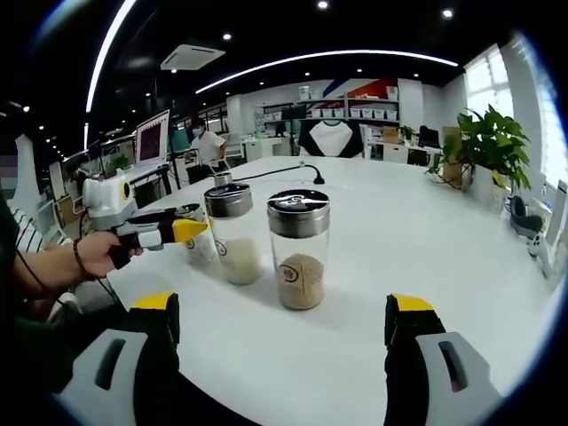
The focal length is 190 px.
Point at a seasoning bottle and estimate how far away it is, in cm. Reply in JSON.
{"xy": [298, 212], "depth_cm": 14.1}
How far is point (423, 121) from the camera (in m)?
3.286
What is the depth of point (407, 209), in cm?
38.8
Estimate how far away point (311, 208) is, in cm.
14.5
